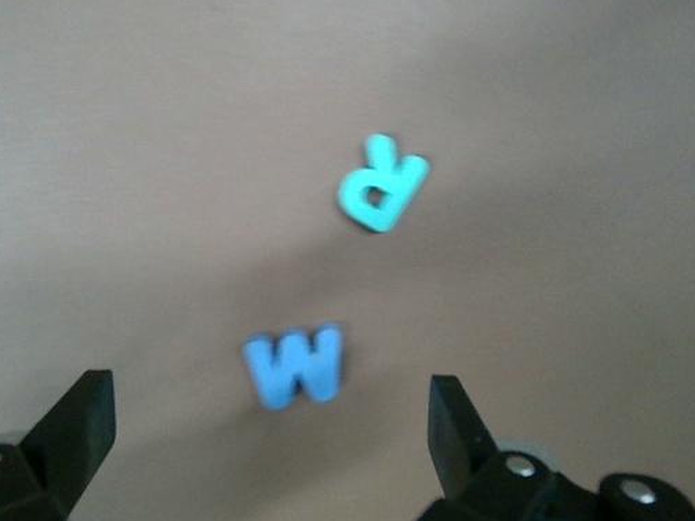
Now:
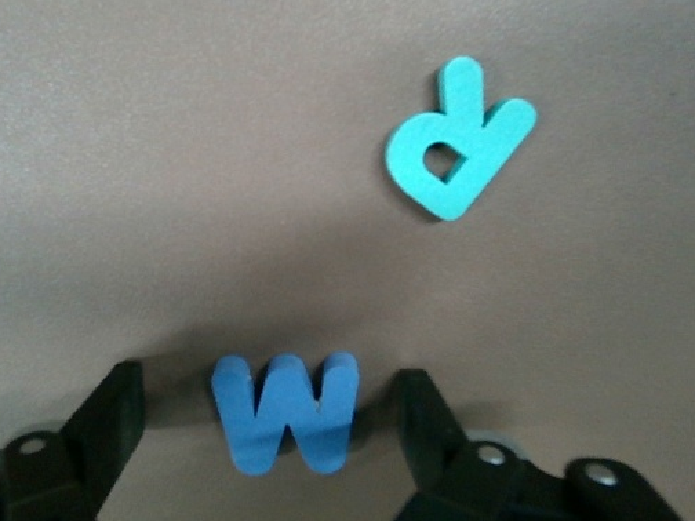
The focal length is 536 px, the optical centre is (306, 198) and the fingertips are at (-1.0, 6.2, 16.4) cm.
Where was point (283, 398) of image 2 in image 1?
[291, 356]
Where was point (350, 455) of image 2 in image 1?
[339, 388]
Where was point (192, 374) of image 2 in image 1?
[229, 344]
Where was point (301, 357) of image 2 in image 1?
[301, 328]
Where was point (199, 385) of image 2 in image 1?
[234, 353]
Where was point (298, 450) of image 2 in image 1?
[304, 390]
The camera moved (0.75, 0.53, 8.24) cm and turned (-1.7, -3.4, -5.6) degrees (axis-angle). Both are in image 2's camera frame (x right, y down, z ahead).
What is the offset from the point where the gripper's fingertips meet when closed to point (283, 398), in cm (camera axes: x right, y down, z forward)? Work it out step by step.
Same point in image 1: (291, 356)
Lens distortion: small
With the camera's turn undone = (291, 356) rotated by (1.7, 3.4, 5.6) degrees = (308, 338)
Disparity in y = 338 - 398 = -60 px
Pixels from centre = 338 - 198 = 140 px
Depth = (focal length * move down - pixels from centre * move ahead) / disparity = (536 * 0.53 - 140 * 8.24) / (-60) = (284.08 - 1153.6) / (-60) = -869.52 / (-60) = 14.5 cm
Right of the camera = (x - centre x) * depth / focal length = (283 - 306) * 14.5 / 536 = -0.6 cm
Down from the camera = (y - centre y) * depth / focal length = (398 - 198) * 14.5 / 536 = 5.4 cm
From the fingertips = (right, down, depth) - fingertips = (-0.6, 5.4, 14.5) - (-1.0, 6.2, 16.4) = (0.4, -0.8, -1.9) cm
Between the fingers? yes
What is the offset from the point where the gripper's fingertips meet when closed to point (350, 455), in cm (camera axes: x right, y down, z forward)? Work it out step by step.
Same point in image 1: (339, 388)
Lens distortion: small
With the camera's turn undone = (339, 388) rotated by (1.7, 3.4, 5.6) degrees = (353, 375)
Disparity in y = 375 - 455 = -80 px
Pixels from centre = 375 - 198 = 177 px
Depth = (focal length * move down - pixels from centre * move ahead) / disparity = (536 * 0.53 - 177 * 8.24) / (-80) = (284.08 - 1458.48) / (-80) = -1174.4 / (-80) = 14.7 cm
Right of the camera = (x - centre x) * depth / focal length = (350 - 306) * 14.7 / 536 = 1.2 cm
Down from the camera = (y - centre y) * depth / focal length = (455 - 198) * 14.7 / 536 = 7.0 cm
From the fingertips = (right, down, depth) - fingertips = (1.2, 7.0, 14.7) - (-1.0, 6.2, 16.4) = (2.2, 0.8, -1.7) cm
Between the fingers? maybe
